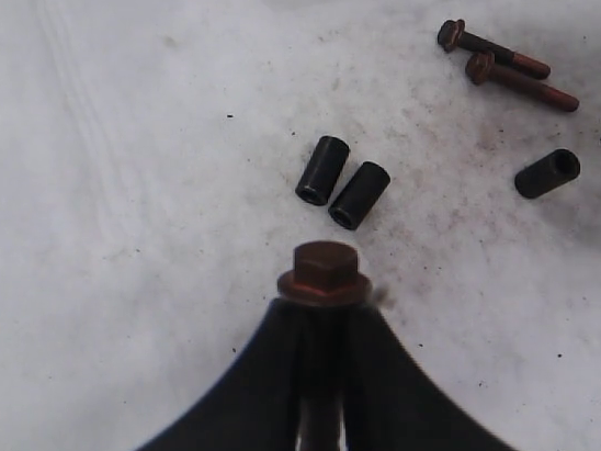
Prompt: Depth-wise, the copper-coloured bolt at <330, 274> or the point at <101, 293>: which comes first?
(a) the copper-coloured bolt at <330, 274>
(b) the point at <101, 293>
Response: a

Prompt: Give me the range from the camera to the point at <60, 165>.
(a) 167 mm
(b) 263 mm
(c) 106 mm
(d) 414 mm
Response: b

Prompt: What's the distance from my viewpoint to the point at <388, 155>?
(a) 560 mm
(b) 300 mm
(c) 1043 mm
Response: b

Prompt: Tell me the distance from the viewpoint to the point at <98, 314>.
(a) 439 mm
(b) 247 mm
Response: b

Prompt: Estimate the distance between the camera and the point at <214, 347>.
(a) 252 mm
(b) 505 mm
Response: a

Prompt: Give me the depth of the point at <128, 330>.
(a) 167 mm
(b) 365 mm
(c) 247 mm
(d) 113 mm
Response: c

